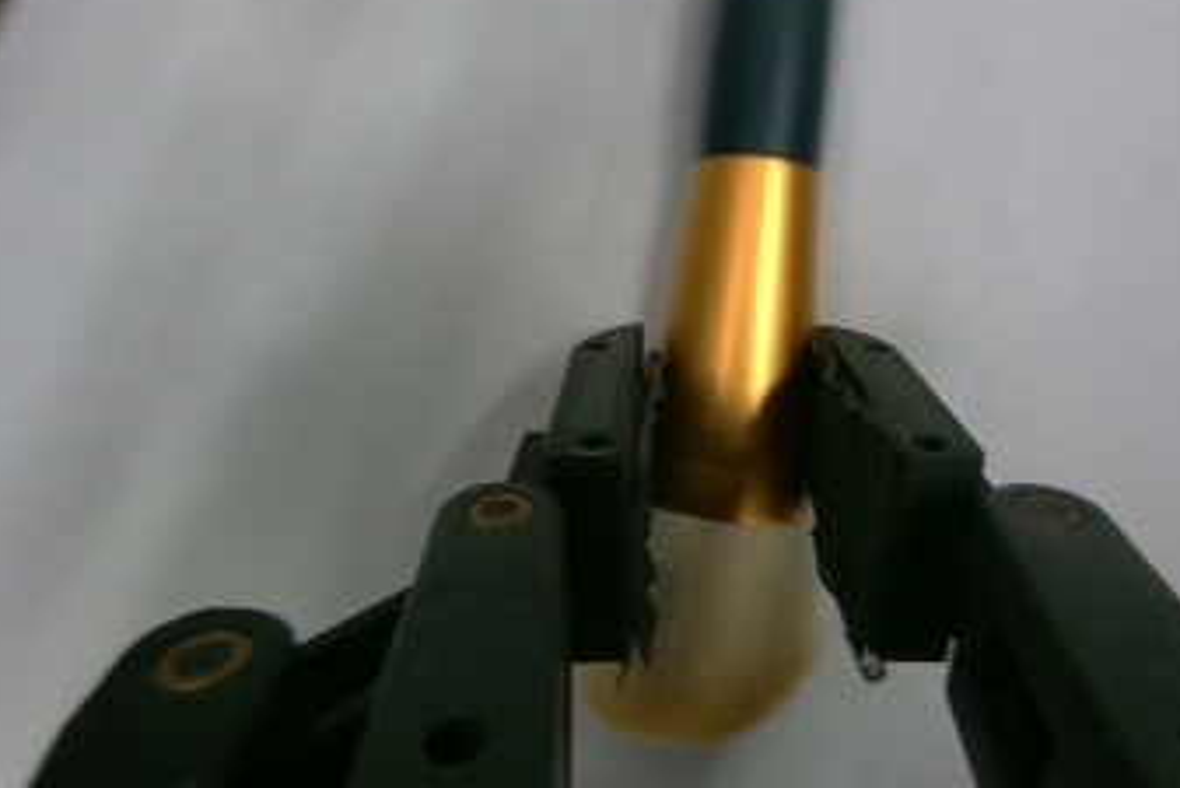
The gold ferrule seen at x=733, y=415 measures 1.7 cm across.
